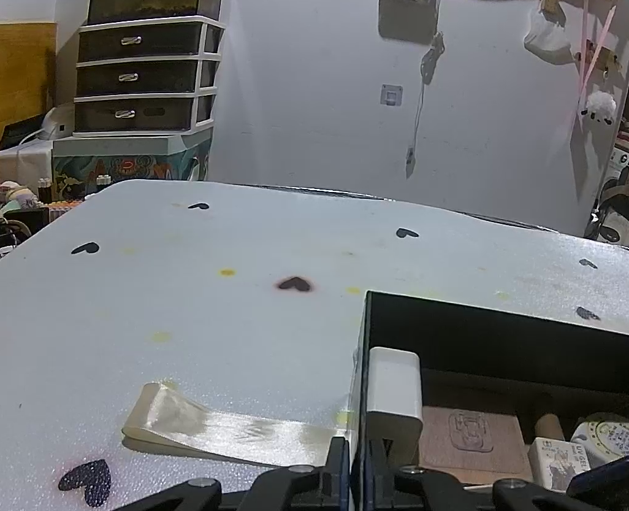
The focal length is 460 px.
farther item, the white table near (236, 324) vs the black open box near (514, 324) = white table
range to the spot at pixel (490, 329) (centimeters) = 23.5
the spot at pixel (137, 98) depth (centimeters) = 99.1
the spot at pixel (406, 371) or the spot at pixel (435, 148) farther away = spot at pixel (435, 148)
the black open box near (514, 324) → the white table near (236, 324) length (centimeters) = 18.8
distance camera to the spot at pixel (558, 72) (centimeters) = 106.2
depth to the spot at pixel (523, 43) (centimeters) = 105.0
est. distance the spot at pixel (435, 148) to the spot at pixel (490, 329) (centimeters) = 104.6
